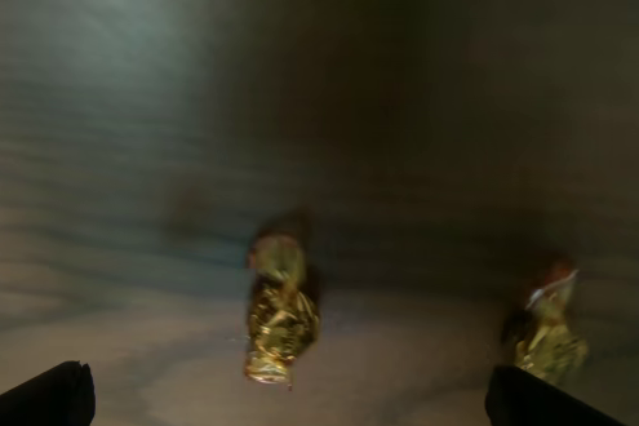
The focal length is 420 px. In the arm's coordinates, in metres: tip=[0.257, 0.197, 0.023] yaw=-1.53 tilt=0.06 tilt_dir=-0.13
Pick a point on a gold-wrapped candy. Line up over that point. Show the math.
Gold-wrapped candy: pixel (284, 316)
Spot straight below the gripper: (296, 290)
Offset right in the picture ≈ -0.003 m
Offset up in the picture ≈ -0.008 m
Picture right, in the arm's axes = (cos(yaw), sin(yaw)) = (cos(-1.53), sin(-1.53)) = (0.041, -0.999)
Picture up, in the arm's axes = (-sin(yaw), cos(yaw)) = (0.999, 0.041)
Move = offset right * picture right + offset up * picture up = -0.003 * (0.041, -0.999) + (-0.008) * (0.999, 0.041) = (-0.008, 0.003) m
Goal = tip + move = (0.257, 0.197) + (-0.008, 0.003) = (0.249, 0.200) m
Distance to move = sqrt((-0.008)^2 + 0.003^2) = 0.009 m
Already lined up (within 0.02 m)? 0.009 < 0.02, so yes
